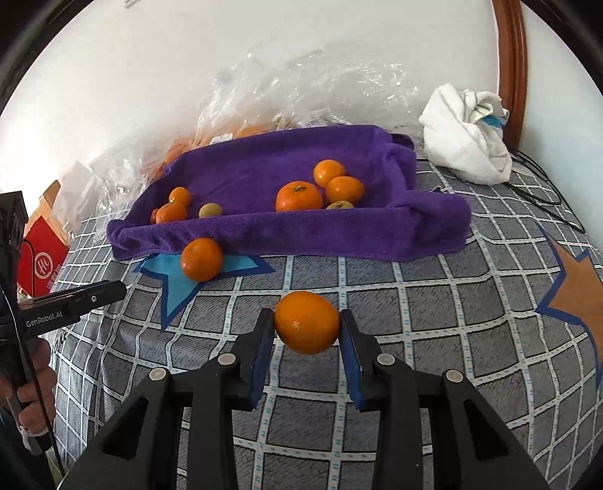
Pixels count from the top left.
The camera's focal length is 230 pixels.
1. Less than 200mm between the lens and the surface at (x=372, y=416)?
yes
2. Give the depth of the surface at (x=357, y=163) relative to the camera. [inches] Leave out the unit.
10.9
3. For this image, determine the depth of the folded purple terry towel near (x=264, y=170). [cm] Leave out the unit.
30.2
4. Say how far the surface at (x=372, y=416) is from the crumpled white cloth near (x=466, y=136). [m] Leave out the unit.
0.289
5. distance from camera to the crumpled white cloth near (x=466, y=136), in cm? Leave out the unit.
19.7
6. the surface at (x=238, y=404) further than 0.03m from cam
yes
